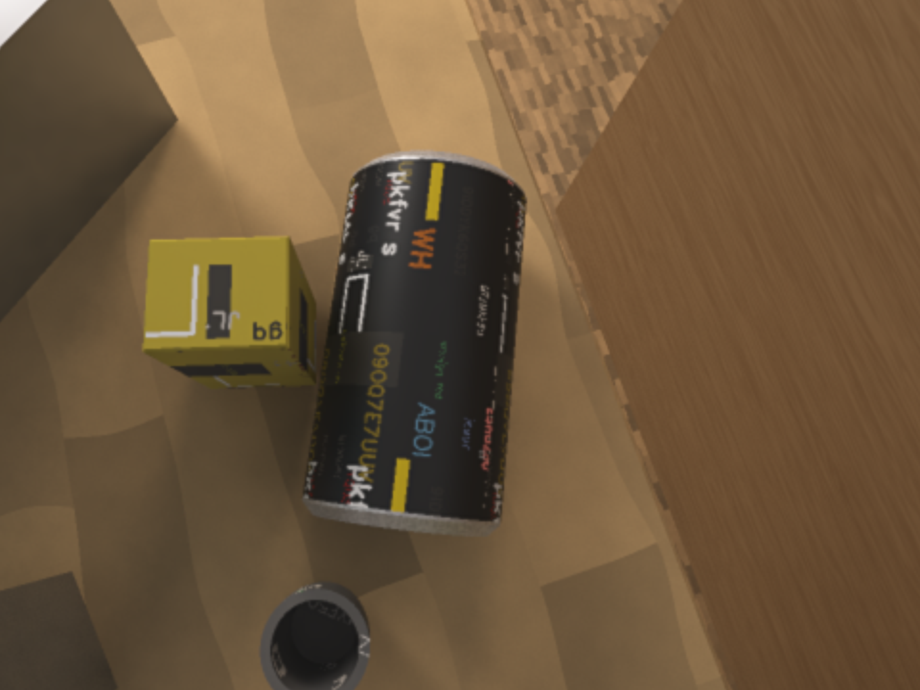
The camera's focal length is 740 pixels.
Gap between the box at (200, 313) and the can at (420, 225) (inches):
0.2 inches
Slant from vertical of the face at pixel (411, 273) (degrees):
79°
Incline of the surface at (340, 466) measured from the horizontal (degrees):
39°
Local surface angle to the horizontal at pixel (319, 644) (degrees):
0°
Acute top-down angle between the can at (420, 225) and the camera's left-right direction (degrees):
84°
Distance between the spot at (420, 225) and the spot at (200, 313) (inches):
2.9 inches
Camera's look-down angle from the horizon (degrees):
78°
